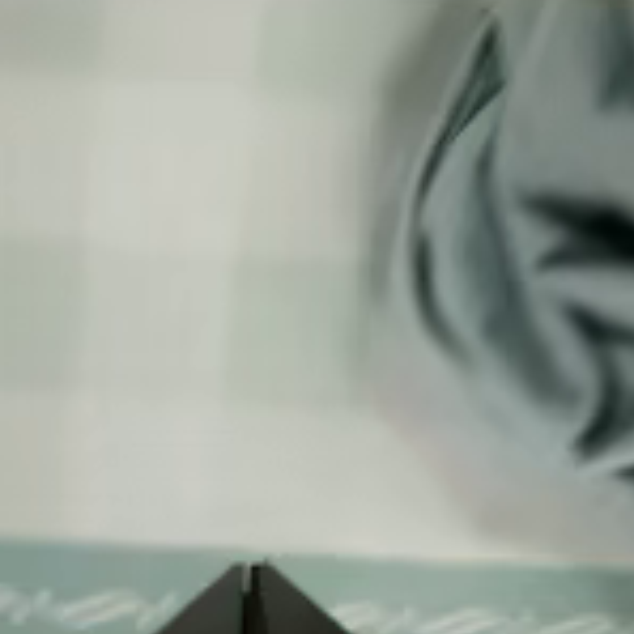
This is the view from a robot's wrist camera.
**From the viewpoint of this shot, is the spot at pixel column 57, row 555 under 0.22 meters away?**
No.

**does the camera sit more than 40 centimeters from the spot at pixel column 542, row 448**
No.

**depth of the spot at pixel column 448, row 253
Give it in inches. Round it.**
11 inches.

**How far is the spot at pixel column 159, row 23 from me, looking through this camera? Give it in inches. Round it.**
11 inches.

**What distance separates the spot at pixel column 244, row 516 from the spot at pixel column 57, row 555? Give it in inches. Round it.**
2 inches.

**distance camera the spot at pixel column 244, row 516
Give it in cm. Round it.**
29 centimeters.

